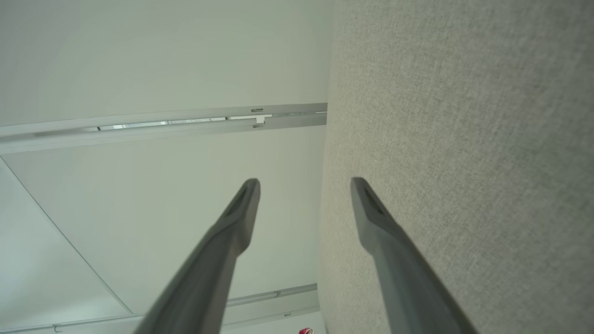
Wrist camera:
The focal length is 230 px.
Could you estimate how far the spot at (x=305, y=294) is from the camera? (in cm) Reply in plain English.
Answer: From where the picture was taken, the spot at (x=305, y=294) is about 115.3 centimeters away.
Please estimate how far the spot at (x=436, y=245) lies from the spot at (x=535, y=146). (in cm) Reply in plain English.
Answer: The segment joining the spot at (x=436, y=245) and the spot at (x=535, y=146) has a length of 8.8 centimeters.
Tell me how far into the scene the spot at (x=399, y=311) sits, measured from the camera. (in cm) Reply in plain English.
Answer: The camera is separated from the spot at (x=399, y=311) by 6.2 centimeters.
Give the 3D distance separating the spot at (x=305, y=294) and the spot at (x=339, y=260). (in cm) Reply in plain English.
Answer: Measured point to point, the spot at (x=305, y=294) and the spot at (x=339, y=260) are 93.6 centimeters apart.
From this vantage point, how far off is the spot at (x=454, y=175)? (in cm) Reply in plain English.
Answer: By my estimate, the spot at (x=454, y=175) is 13.6 centimeters from the camera.
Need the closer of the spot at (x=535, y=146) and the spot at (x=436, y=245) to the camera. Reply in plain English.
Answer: In the depth comparison of the spot at (x=535, y=146) and the spot at (x=436, y=245), the closer one is the spot at (x=535, y=146).
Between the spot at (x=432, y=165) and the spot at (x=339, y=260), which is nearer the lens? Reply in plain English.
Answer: Of the spot at (x=339, y=260) and the spot at (x=432, y=165), the camera is closer to the spot at (x=432, y=165).
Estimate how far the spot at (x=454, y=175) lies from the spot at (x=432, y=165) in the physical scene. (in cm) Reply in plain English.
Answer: The estimated distance from the spot at (x=454, y=175) to the spot at (x=432, y=165) is 1.8 centimeters.
